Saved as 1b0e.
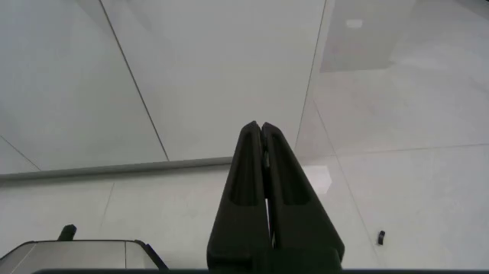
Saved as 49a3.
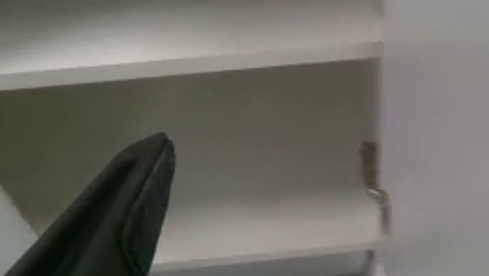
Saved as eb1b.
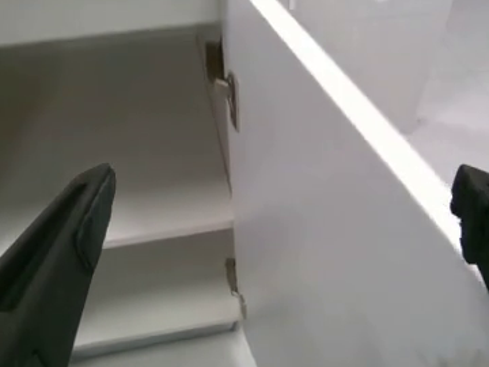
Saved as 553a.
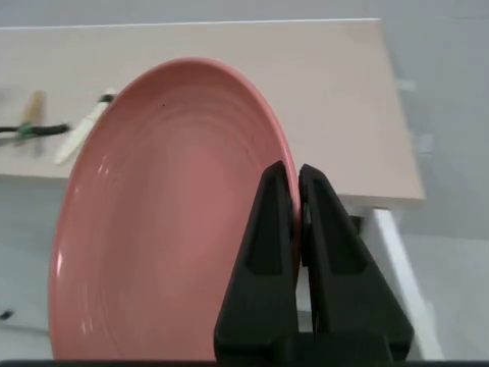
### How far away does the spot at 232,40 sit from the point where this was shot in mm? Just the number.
731

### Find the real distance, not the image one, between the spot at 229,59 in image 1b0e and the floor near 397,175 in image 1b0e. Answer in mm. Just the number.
654

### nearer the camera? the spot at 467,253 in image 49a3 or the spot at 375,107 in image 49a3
spot at 467,253 in image 49a3

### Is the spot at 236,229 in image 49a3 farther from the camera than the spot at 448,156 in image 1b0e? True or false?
False.

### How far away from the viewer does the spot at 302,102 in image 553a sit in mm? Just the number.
506

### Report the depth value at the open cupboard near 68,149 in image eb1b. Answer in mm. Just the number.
690

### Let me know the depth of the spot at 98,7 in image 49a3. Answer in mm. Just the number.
561

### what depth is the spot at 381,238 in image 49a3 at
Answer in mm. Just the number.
636

